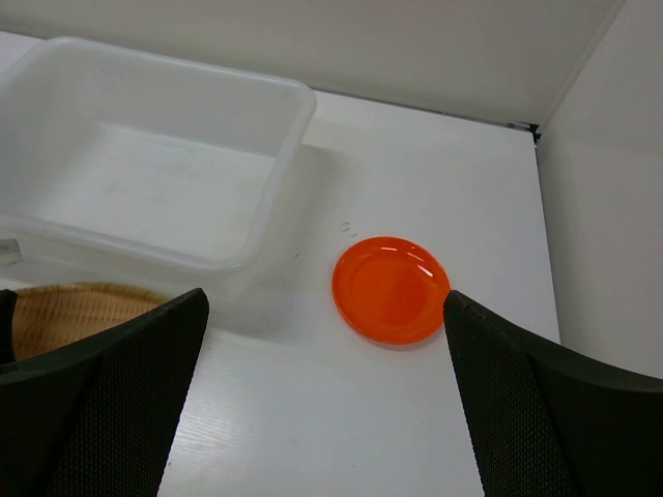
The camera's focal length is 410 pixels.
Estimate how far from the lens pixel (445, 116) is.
72.8 cm
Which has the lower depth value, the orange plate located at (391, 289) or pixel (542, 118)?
the orange plate located at (391, 289)
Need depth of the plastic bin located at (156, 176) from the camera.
59.1 cm
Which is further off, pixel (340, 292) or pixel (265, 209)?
pixel (340, 292)
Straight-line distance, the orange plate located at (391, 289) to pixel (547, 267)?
22.7 cm
